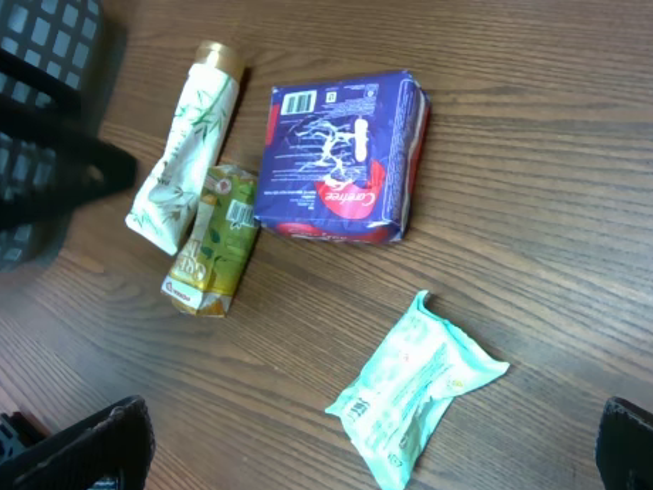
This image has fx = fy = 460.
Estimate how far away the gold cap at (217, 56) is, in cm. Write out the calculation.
True span ≈ 4.5 cm
Endpoints: (198, 48), (243, 68)
Apparent span = √((243 − 198)² + (68 − 48)²) = 49 px
Distance = focal length × true span / apparent span = 460 × 4.5 / 49 = 42.2 cm
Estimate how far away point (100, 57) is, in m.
0.58
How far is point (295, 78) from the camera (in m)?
0.45
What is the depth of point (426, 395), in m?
0.31
